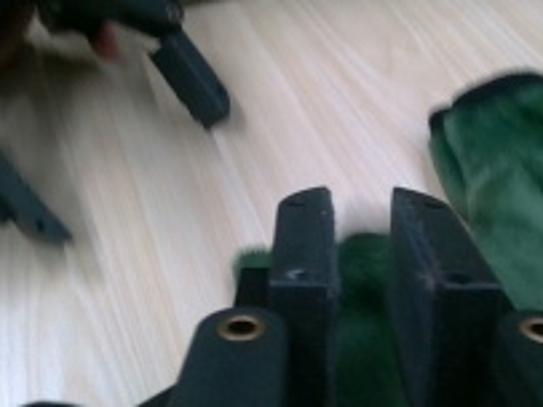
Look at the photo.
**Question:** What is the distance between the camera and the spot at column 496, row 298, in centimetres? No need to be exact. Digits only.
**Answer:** 7

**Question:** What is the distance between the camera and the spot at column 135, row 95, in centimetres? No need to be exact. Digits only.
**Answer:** 28

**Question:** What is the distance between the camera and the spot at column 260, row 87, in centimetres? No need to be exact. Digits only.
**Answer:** 28

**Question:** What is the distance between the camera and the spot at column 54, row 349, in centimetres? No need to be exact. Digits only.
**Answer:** 20

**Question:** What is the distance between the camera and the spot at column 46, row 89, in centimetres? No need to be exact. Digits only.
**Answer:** 28

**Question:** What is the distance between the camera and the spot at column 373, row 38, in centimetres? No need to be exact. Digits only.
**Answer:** 30

